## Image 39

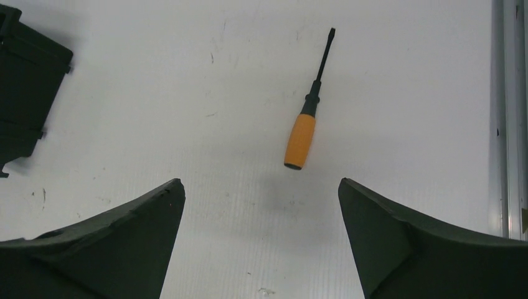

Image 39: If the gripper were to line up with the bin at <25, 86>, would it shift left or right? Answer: left
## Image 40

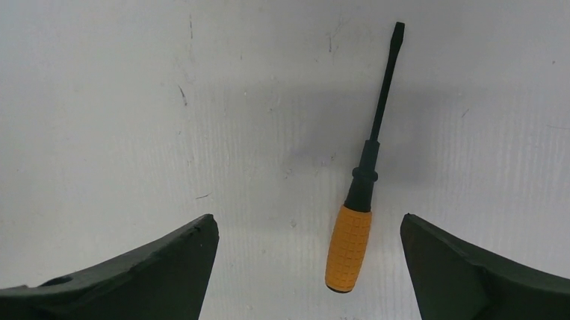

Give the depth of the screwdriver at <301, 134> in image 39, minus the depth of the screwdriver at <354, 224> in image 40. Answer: 3.0 inches
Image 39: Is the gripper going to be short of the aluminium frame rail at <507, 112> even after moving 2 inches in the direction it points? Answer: yes
